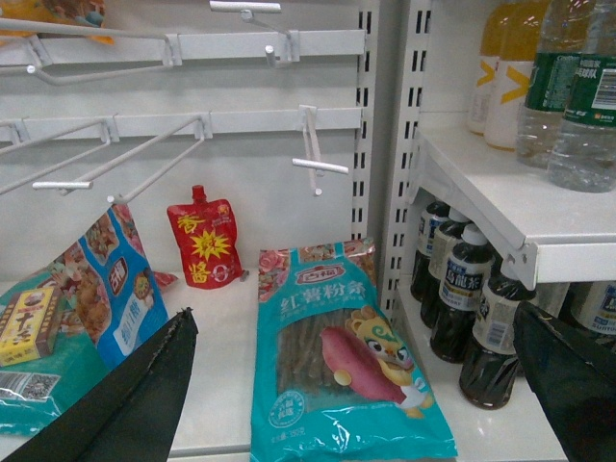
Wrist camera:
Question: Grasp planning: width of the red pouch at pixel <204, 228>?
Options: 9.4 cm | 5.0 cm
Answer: 9.4 cm

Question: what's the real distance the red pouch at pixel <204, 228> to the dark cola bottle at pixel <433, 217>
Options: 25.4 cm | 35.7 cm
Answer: 35.7 cm

